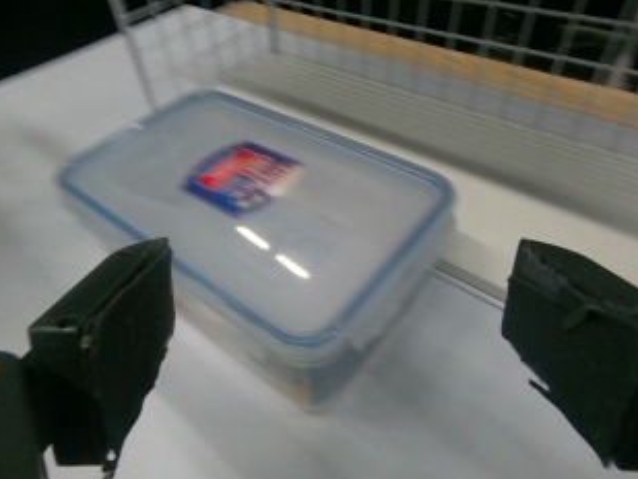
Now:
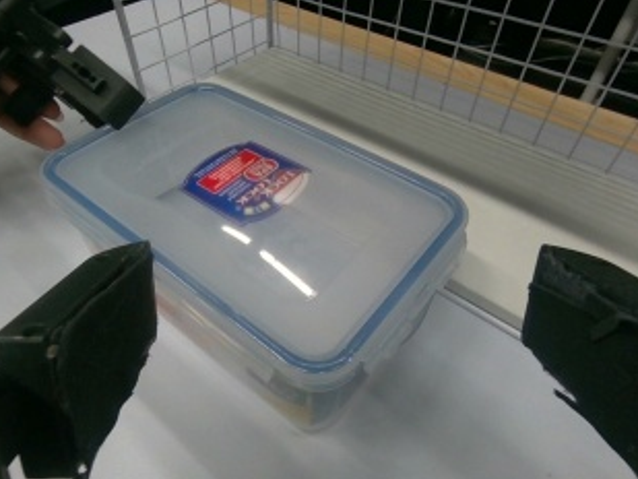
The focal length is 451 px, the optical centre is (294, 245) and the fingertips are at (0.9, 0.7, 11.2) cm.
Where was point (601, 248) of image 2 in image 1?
[601, 225]
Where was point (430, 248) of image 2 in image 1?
[419, 230]
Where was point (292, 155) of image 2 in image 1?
[286, 151]
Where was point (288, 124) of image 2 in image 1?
[284, 123]
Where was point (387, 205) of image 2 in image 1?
[376, 191]
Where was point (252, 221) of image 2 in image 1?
[247, 214]
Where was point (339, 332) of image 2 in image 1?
[328, 311]
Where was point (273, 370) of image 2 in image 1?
[265, 348]
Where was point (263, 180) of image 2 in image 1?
[258, 175]
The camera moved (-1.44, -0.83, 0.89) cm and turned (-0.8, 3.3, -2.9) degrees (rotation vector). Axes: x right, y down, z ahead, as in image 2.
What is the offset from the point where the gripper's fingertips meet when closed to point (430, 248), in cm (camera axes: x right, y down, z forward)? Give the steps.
In image 1: (419, 230)
Lens distortion: small
Without the rotation = (419, 230) rotated by (0.8, -3.3, 2.9) degrees = (392, 230)
Parallax in x = 392 - 430 = -38 px
Pixels from centre = 392 - 294 = 98 px
Depth = (focal length × move right - pixels from centre × move ahead) / parallax = (451 × (-1.44) - 98 × 0.89) / (-38) = (-649.44 - 87.22) / (-38) = -736.66 / (-38) = 19.4 cm
Right of the camera = (x - centre x) × depth / focal length = (430 - 294) × 19.4 / 451 = 5.9 cm
Down from the camera = (y - centre y) × depth / focal length = (248 - 245) × 19.4 / 451 = 0.1 cm
Offset = (right, down, depth) - fingertips = (5.9, 0.1, 19.4) - (0.9, 0.7, 11.2) = (5.0, -0.6, 8.2) cm
Between the fingers? no
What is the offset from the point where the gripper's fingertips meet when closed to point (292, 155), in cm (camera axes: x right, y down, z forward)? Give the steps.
In image 1: (286, 151)
Lens distortion: small
Without the rotation = (286, 151) rotated by (0.8, -3.3, 2.9) degrees = (265, 143)
Parallax in x = 265 - 292 = -27 px
Pixels from centre = 265 - 294 = -29 px
Depth = (focal length × move right - pixels from centre × move ahead) / parallax = (451 × (-1.44) - (-29) × 0.89) / (-27) = (-649.44 - (-25.81)) / (-27) = -623.63 / (-27) = 23.1 cm
Right of the camera = (x - centre x) × depth / focal length = (292 - 294) × 23.1 / 451 = -0.1 cm
Down from the camera = (y - centre y) × depth / focal length = (155 - 245) × 23.1 / 451 = -4.6 cm
Offset = (right, down, depth) - fingertips = (-0.1, -4.6, 23.1) - (0.9, 0.7, 11.2) = (-1.0, -5.3, 11.9) cm
Between the fingers? no
